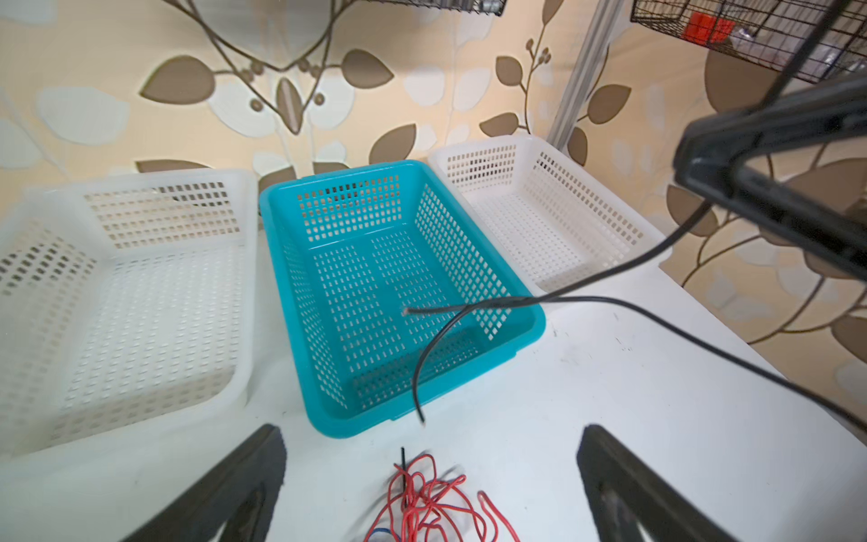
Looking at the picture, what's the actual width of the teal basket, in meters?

0.263m

